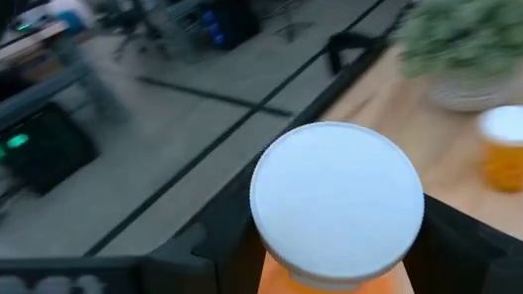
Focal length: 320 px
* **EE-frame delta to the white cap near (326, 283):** 0.2 inches to the left / 0.1 inches down / 1.4 inches back
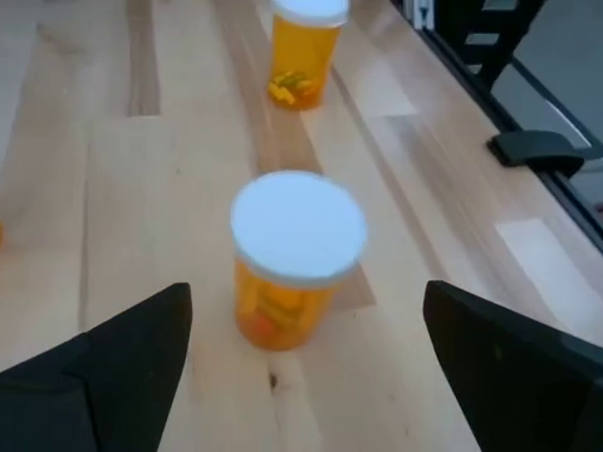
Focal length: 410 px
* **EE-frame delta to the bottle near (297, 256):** 0.1 inches to the left / 0.1 inches up / 0.8 inches forward
